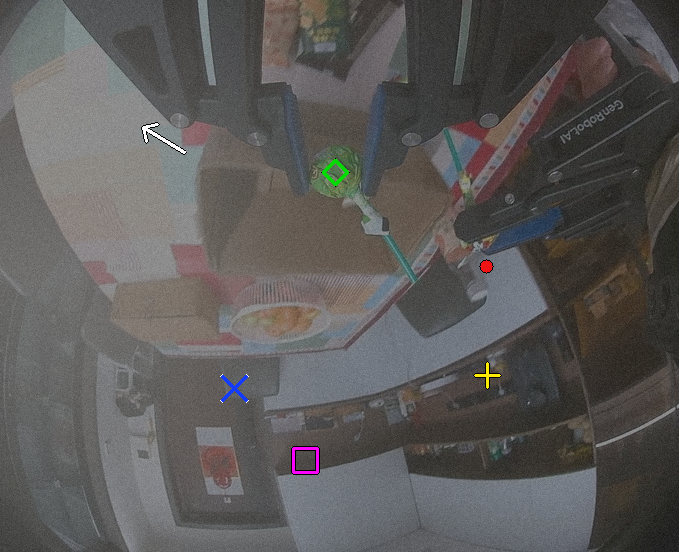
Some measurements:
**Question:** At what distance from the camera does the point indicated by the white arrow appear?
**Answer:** 0.23m

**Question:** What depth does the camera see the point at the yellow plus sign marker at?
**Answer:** 1.37m

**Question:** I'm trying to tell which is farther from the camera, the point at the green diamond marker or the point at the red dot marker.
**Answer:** the point at the red dot marker

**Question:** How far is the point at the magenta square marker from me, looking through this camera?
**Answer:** 1.67m

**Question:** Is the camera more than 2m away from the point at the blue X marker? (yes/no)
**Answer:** no

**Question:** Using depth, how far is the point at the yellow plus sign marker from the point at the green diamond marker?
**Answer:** 1.79m

